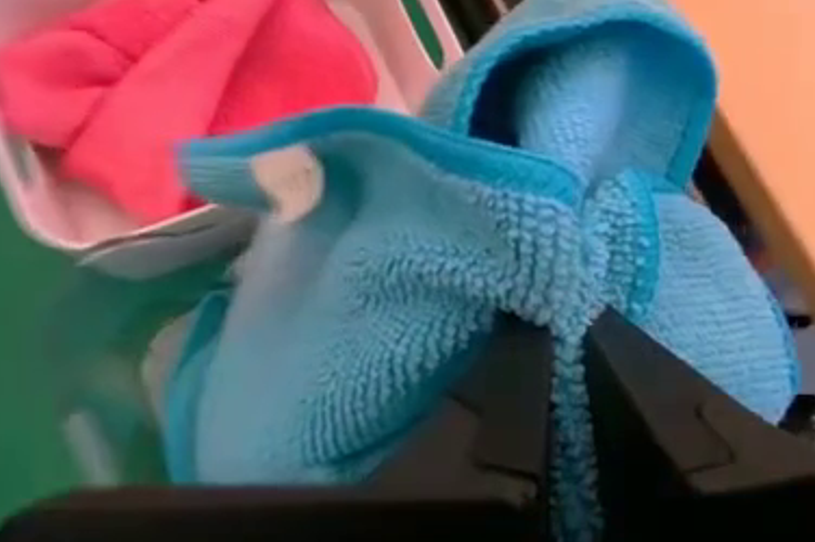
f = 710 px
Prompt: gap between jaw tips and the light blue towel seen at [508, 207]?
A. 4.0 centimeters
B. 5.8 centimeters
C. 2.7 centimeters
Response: C.

